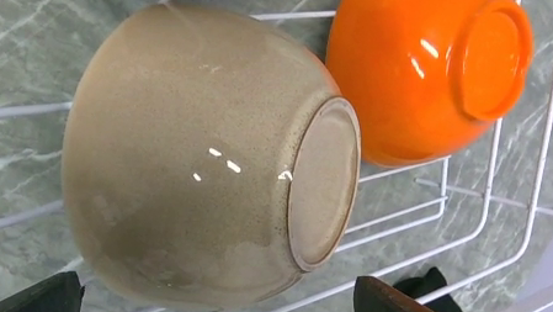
**Question:** Suppose the orange bowl near (431, 42) gets bumped rightward in the photo. Does that move it toward the centre?
**Answer:** No.

**Question:** Pushing it toward the image centre, which direction does the orange bowl near (431, 42) go: left or right?
**Answer:** Left.

